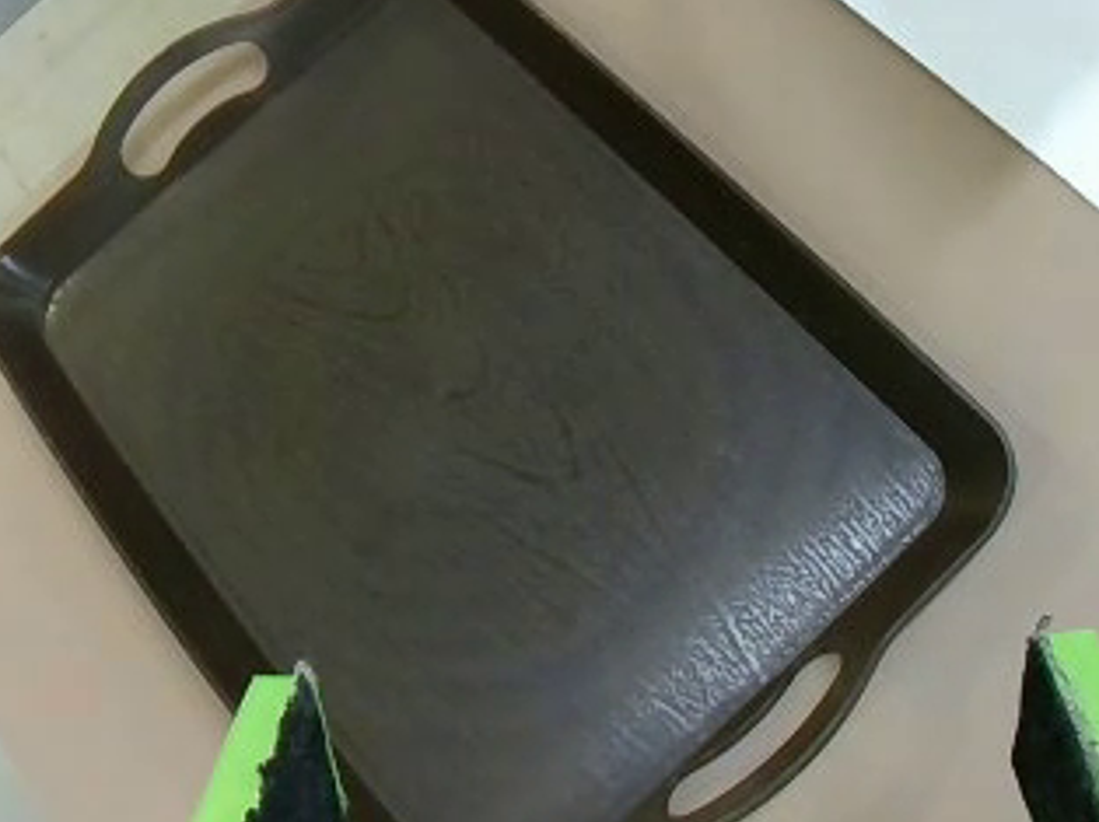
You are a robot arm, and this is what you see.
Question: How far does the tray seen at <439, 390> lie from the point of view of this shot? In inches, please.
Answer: 20.5 in

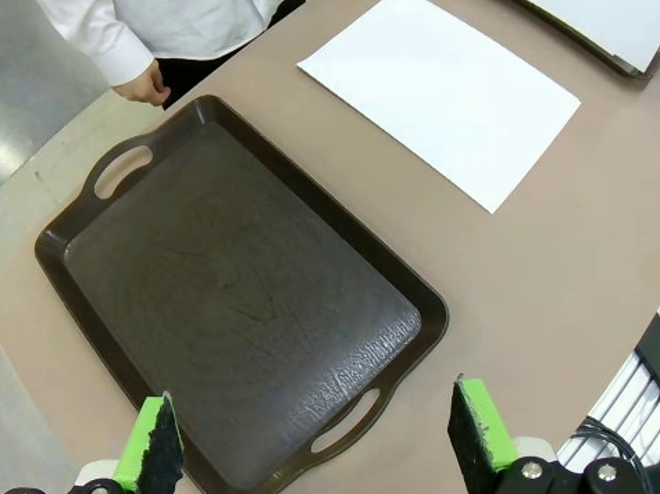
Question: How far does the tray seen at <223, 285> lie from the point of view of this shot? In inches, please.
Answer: 20.5 in

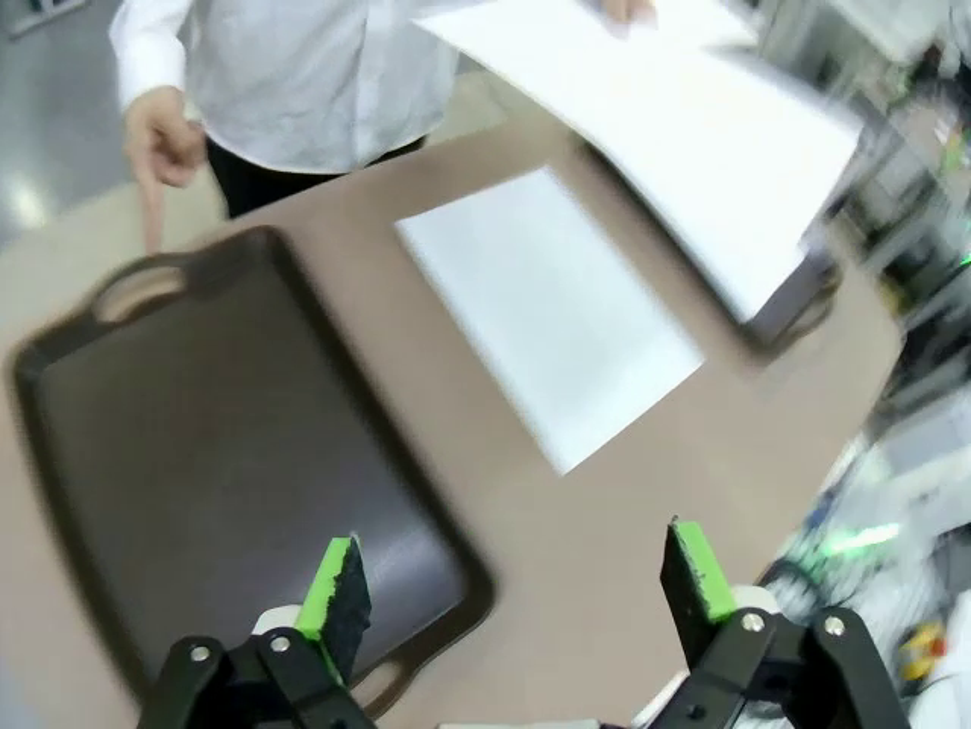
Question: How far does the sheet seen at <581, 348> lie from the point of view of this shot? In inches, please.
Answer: 21.4 in

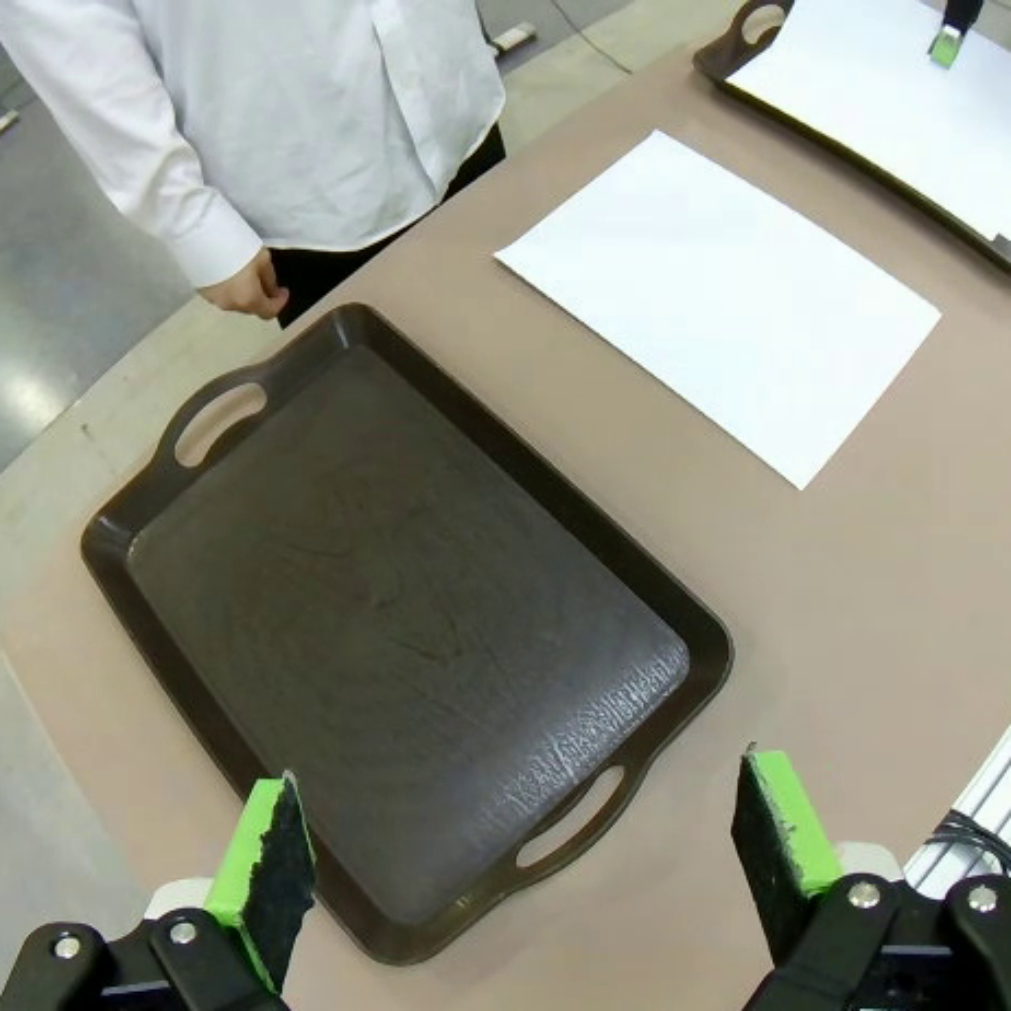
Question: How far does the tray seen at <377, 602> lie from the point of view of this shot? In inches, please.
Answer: 20.5 in

